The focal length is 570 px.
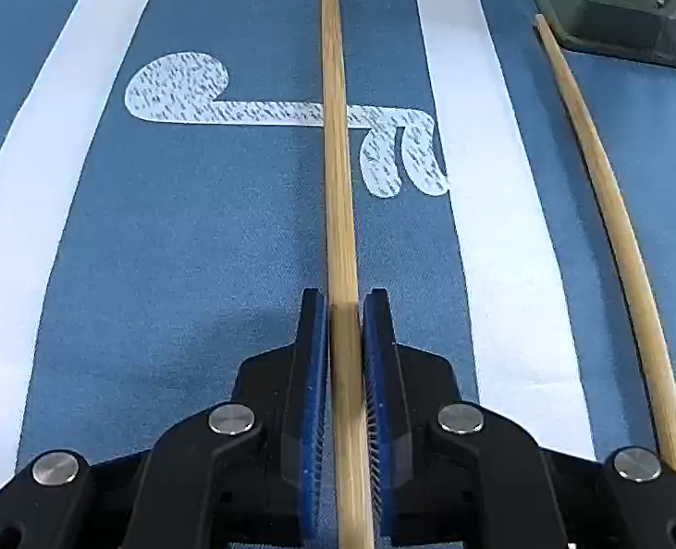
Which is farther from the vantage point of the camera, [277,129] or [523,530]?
[277,129]

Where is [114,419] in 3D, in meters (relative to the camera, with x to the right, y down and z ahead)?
(-0.048, 0.033, 0.114)

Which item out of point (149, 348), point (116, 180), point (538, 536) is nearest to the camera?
point (538, 536)

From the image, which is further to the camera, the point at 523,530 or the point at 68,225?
the point at 68,225

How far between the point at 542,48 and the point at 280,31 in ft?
0.33

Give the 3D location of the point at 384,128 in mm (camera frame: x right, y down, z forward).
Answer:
(14, -43, 165)

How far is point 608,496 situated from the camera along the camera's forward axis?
67mm

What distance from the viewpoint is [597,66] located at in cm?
19.7

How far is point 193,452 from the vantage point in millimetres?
76

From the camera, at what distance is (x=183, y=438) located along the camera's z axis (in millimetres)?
79

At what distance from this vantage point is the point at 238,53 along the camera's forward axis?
173mm

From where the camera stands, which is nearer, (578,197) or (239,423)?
(239,423)

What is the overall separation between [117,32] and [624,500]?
0.19 metres

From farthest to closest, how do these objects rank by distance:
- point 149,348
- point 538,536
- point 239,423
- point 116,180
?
point 116,180, point 149,348, point 239,423, point 538,536

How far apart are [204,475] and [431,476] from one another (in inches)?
1.22

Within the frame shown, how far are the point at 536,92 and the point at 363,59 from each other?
0.06 metres

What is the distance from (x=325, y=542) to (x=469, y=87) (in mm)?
144

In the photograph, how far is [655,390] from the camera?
0.425 ft

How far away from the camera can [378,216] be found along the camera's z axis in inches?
5.85

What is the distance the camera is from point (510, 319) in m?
0.14

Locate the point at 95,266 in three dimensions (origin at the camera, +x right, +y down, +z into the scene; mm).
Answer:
(-59, 0, 131)

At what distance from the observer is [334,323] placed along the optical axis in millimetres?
128

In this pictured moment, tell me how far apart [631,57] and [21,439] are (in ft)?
0.81
